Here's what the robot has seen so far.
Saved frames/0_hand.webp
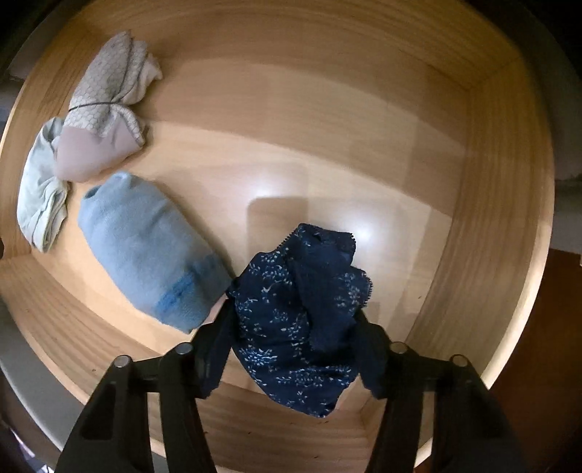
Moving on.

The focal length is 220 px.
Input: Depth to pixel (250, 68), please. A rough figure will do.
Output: 94 mm
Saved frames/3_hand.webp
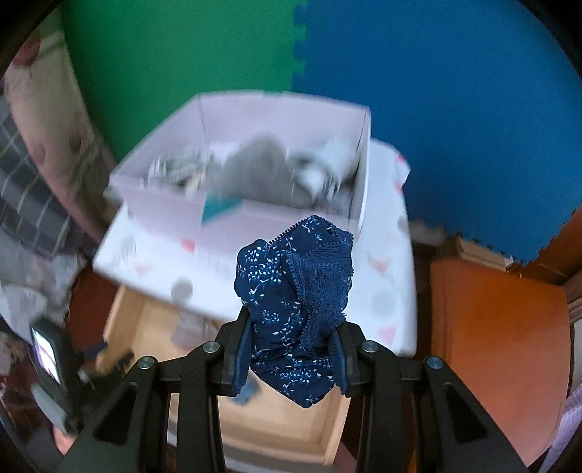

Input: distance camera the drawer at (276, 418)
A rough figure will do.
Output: 278 mm
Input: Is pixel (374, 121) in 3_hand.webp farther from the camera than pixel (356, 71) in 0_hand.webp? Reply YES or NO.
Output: YES
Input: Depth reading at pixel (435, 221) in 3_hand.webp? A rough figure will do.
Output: 532 mm
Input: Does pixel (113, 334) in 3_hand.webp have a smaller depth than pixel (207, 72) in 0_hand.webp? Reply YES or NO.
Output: NO
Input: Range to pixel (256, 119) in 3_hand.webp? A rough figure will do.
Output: 327 mm
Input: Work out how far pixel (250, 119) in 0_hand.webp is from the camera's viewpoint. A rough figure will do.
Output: 100 mm
